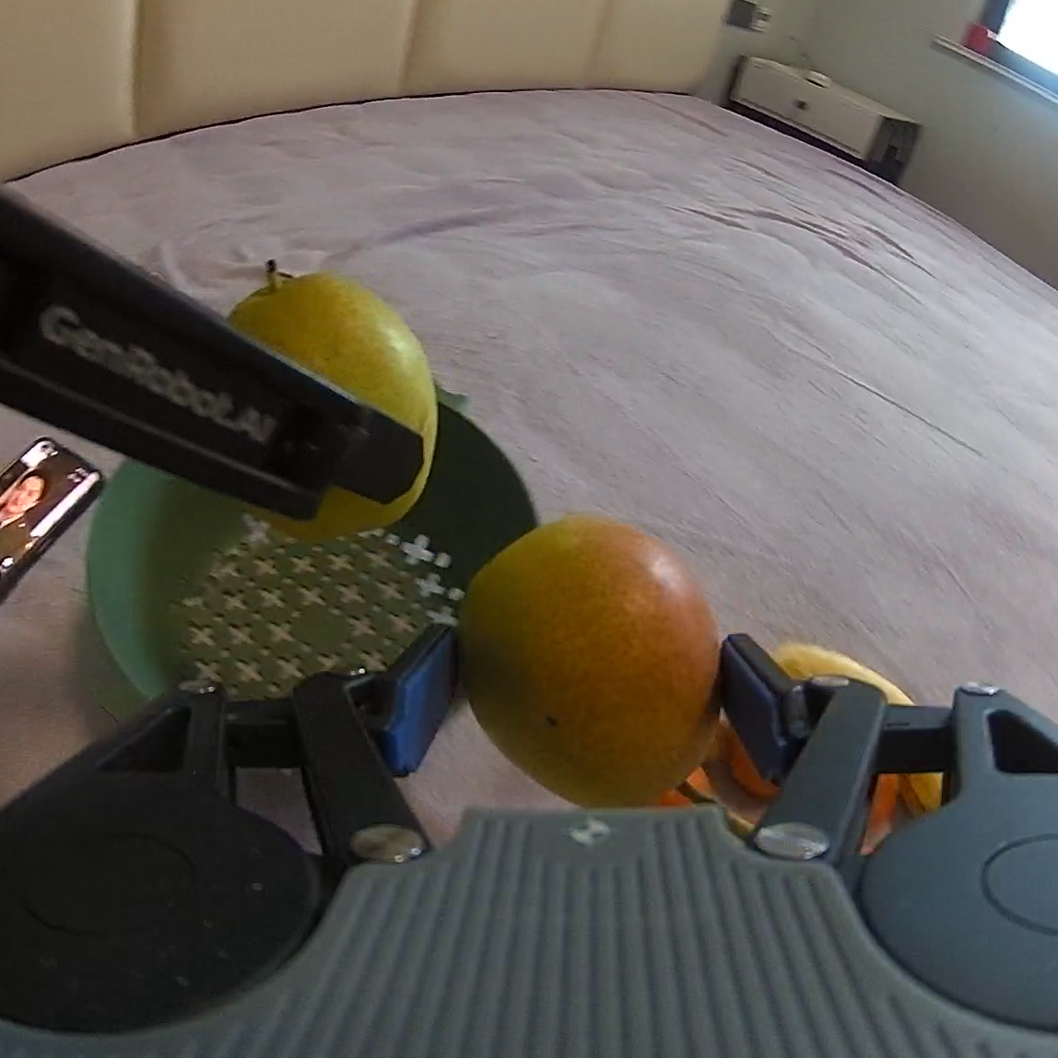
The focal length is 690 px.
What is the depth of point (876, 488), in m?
0.506
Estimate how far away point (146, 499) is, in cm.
27.2
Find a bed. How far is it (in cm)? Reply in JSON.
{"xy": [786, 322], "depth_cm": 67.9}
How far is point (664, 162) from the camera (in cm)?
102.0
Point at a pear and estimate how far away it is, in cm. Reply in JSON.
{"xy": [358, 339], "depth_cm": 15.2}
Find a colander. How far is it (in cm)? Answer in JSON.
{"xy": [141, 561], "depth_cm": 26.9}
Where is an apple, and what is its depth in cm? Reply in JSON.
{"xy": [593, 658], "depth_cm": 12.1}
